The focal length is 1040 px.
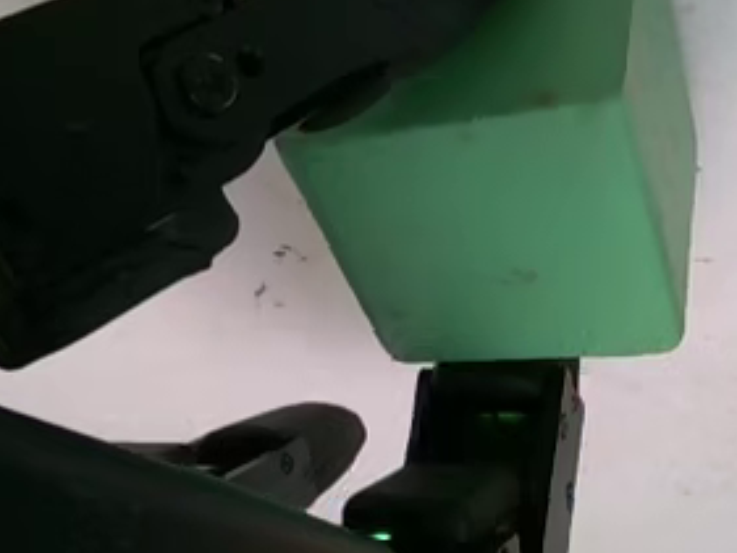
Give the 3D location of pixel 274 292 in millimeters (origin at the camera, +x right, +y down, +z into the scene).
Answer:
(-26, 4, 278)

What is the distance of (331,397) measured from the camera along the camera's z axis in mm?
331

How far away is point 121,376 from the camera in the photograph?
0.352 m

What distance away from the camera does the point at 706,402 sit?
284 millimetres

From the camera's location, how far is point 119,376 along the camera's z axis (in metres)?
0.353

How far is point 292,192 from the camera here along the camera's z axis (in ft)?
0.770

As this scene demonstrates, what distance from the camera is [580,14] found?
0.122 metres

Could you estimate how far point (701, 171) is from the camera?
20.1 centimetres

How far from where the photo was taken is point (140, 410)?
0.378 m

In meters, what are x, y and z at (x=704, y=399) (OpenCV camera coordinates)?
(0.091, 0.034, 0.284)

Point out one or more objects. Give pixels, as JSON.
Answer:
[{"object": "green block", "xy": [520, 182]}]
